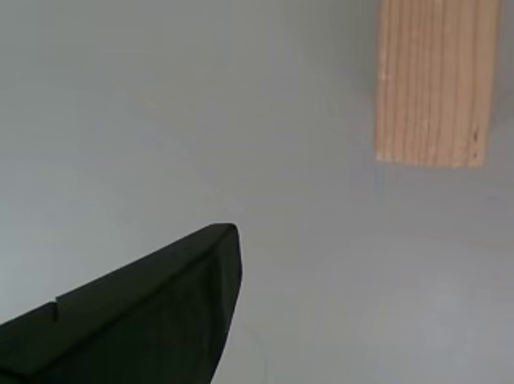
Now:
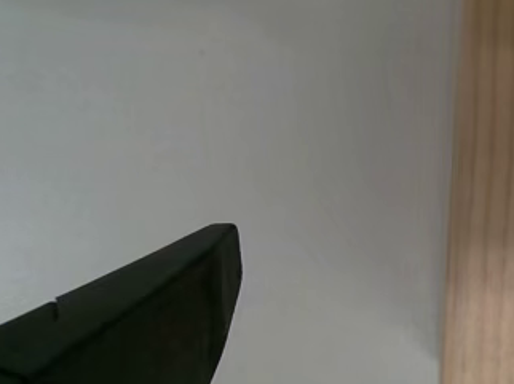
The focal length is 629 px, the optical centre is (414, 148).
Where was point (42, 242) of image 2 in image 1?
[119, 40]
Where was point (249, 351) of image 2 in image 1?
[260, 119]
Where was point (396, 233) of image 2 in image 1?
[364, 27]
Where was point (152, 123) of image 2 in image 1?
out of view
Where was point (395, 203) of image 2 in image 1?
[362, 5]
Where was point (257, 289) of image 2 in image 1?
[267, 70]
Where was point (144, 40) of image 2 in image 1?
out of view
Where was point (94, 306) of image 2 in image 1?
on the gripper
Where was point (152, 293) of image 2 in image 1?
on the gripper
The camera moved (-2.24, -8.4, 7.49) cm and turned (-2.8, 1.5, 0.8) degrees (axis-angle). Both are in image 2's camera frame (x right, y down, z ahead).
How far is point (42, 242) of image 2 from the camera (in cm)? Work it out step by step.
In image 1: (119, 40)
Lens distortion: small
Without the rotation = (119, 40) rotated by (2.8, -1.5, -0.8) degrees = (94, 11)
Shift in y = 11 - 242 = -231 px
Pixels from centre = 11 - 148 = -137 px
Depth = (focal length × move down - pixels from centre × move ahead) / shift = (629 × (-8.4) - (-137) × 7.49) / (-231) = (-5283.6 - (-1026.13)) / (-231) = -4257.47 / (-231) = 18.4 cm
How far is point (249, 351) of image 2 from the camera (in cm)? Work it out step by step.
In image 1: (260, 119)
Lens distortion: small
Without the rotation = (260, 119) rotated by (2.8, -1.5, -0.8) degrees = (241, 90)
Shift in y = 90 - 351 = -261 px
Pixels from centre = 90 - 148 = -58 px
Depth = (focal length × move down - pixels from centre × move ahead) / shift = (629 × (-8.4) - (-58) × 7.49) / (-261) = (-5283.6 - (-434.42)) / (-261) = -4849.18 / (-261) = 18.6 cm
